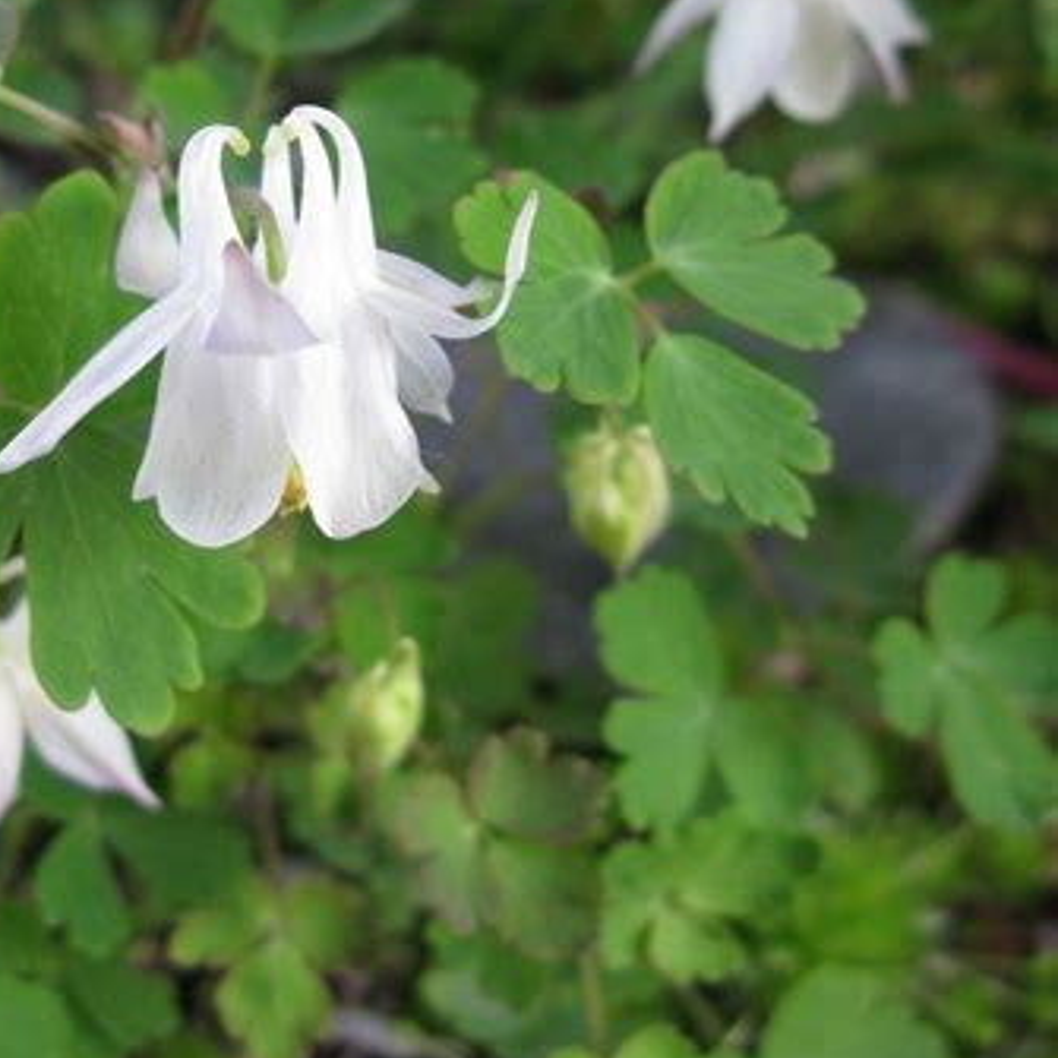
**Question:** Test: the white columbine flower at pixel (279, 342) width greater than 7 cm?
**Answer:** No

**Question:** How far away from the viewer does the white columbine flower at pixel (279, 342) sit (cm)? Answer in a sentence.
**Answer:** From the lens, the white columbine flower at pixel (279, 342) is about 24 cm away.

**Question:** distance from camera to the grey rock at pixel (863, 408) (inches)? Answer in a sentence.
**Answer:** The distance between the lens and the grey rock at pixel (863, 408) is 16 in.

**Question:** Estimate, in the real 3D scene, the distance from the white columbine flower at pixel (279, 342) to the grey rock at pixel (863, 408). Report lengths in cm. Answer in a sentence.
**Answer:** The segment joining the white columbine flower at pixel (279, 342) and the grey rock at pixel (863, 408) has a length of 18 cm.

